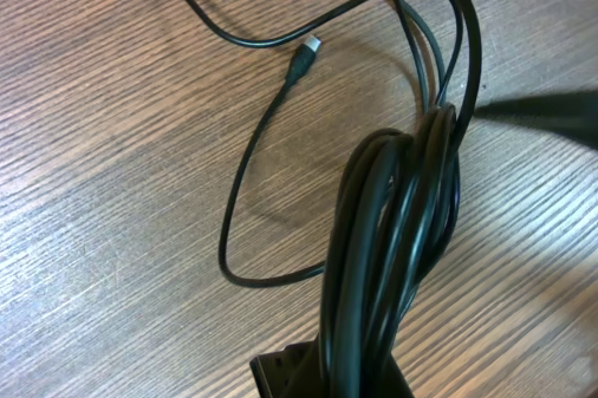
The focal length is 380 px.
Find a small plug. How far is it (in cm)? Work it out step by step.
Location: (303, 58)
Endpoints: (289, 85), (314, 36)
Size in pixels = sqrt((314 - 289)**2 + (85 - 36)**2) = 55 px
Real size ~ 3.0 cm
Depth = focal length * real size / size in pixels = 380 * 3.0 / 55 = 20.7 cm
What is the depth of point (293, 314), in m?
0.23
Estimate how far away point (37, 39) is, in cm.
17.1
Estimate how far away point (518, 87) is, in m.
0.25
